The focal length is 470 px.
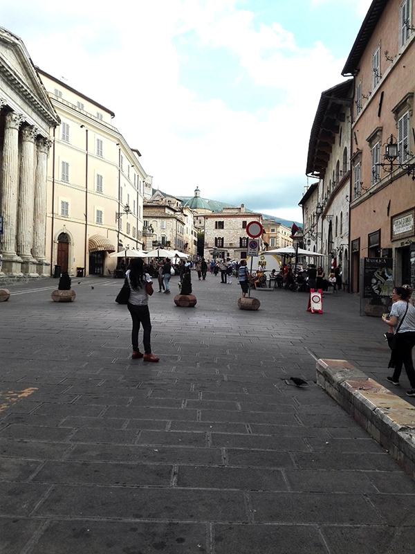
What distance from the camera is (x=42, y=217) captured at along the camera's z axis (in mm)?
32812

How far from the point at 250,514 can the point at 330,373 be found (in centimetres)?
296

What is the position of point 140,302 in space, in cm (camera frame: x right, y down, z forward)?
(-104, 40, 738)

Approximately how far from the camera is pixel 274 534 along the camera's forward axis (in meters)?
2.58

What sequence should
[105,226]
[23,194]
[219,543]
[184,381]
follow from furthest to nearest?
[105,226] → [23,194] → [184,381] → [219,543]

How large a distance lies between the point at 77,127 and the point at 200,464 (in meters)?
42.9

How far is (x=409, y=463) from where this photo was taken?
337cm

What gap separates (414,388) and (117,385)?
11.8 ft

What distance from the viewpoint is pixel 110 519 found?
2689mm

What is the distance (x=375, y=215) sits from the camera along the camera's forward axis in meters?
19.5

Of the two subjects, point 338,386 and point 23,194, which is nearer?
point 338,386

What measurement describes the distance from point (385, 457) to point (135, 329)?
450 cm

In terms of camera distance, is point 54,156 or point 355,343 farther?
point 54,156

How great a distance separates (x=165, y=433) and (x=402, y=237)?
1364 cm

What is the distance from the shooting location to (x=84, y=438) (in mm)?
3908

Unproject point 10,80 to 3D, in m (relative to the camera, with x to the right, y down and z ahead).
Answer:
(-10.95, -10.87, 26.23)

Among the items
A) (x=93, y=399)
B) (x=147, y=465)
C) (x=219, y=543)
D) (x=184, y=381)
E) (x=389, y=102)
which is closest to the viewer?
(x=219, y=543)

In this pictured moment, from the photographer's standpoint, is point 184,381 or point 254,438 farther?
point 184,381

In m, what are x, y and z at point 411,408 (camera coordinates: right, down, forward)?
(1.72, 1.11, 3.99)

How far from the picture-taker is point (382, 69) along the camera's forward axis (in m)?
18.6

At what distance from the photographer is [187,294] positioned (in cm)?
1579

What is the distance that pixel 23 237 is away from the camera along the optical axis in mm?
29875

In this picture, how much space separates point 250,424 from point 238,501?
4.96 ft
